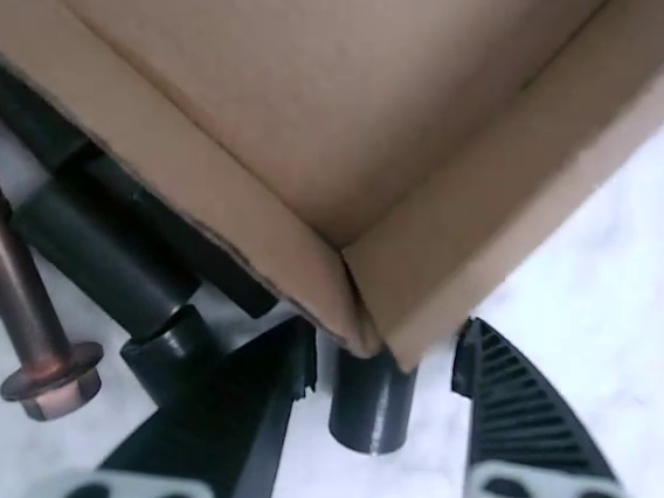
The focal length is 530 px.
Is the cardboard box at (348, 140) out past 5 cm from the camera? Yep.
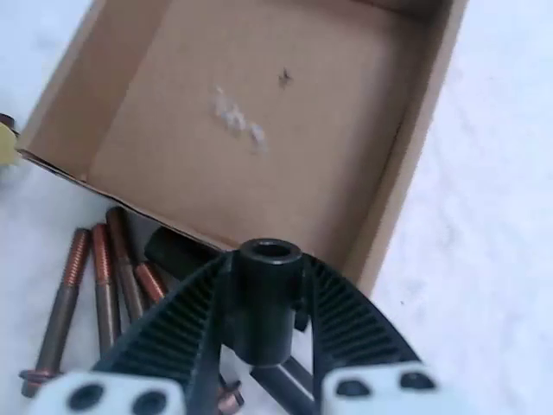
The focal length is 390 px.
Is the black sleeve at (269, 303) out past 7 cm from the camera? Yep.
